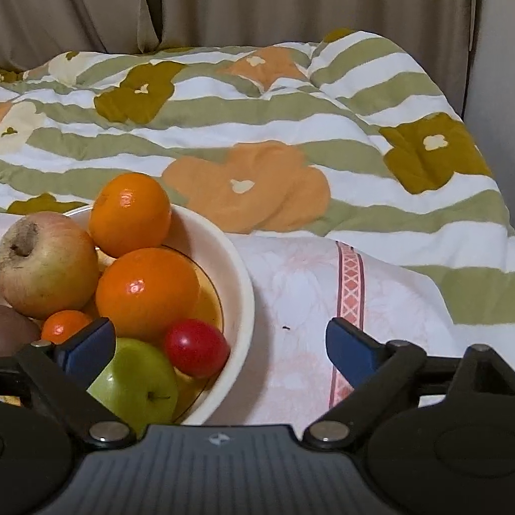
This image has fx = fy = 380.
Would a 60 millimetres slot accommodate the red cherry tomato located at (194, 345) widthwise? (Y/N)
Y

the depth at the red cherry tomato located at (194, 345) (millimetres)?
176

